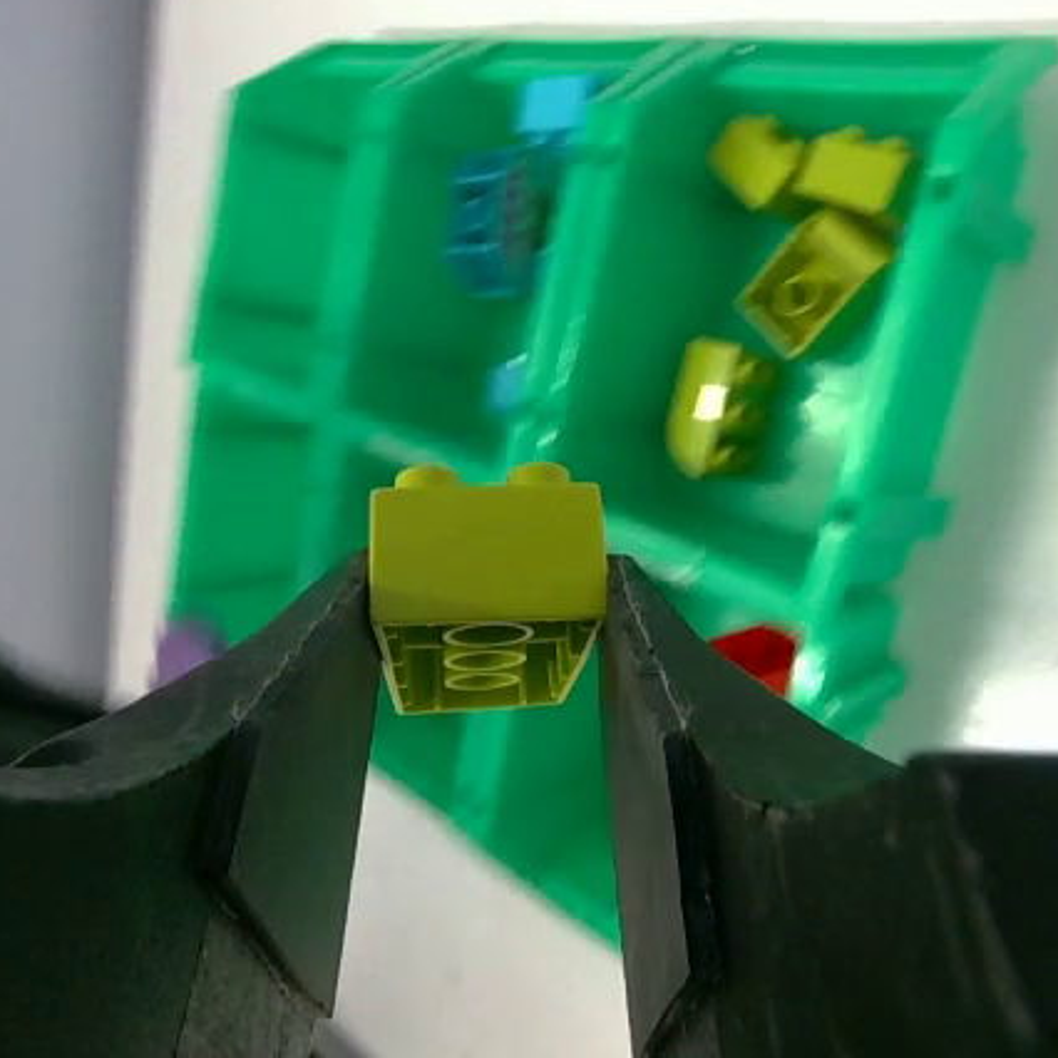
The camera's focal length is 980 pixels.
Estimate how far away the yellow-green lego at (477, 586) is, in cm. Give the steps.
True size ≈ 3.1 cm
Endpoints: (370, 592), (605, 581)
Apparent size = √((605 − 370)² + (592 − 581)²) = 235 px
Distance from the camera = focal length × true size ÷ apparent size = 980 × 3.1 ÷ 235 = 12.9 cm
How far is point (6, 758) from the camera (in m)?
0.301
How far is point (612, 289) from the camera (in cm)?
33.4
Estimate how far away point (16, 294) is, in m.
0.698
